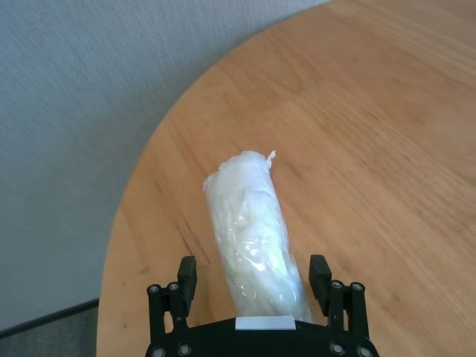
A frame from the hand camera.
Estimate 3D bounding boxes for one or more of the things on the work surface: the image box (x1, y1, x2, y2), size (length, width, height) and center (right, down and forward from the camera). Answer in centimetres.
1. white plastic-wrapped roll: [204, 151, 311, 321]; [10.7, 4.6, 4.6]; [1.0, 3.6, 18.7] cm

